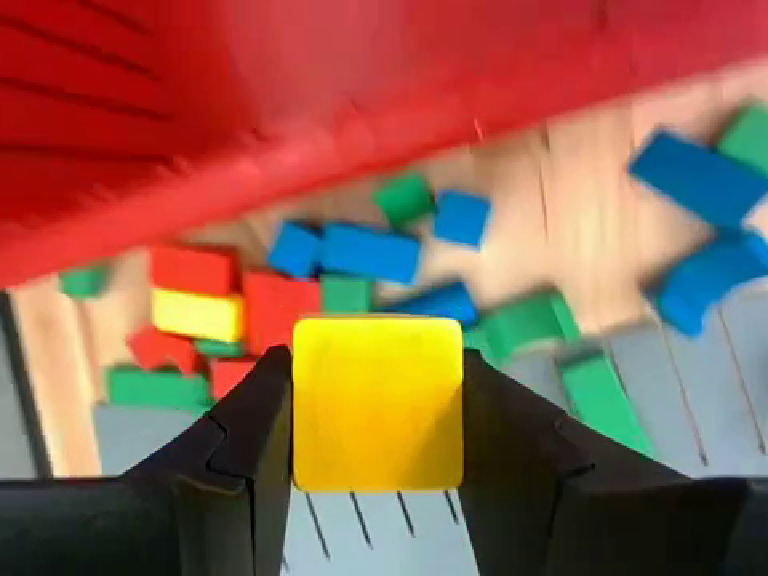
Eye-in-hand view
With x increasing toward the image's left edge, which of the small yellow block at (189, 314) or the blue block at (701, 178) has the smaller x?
the blue block
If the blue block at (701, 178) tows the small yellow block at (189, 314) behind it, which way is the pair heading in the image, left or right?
right
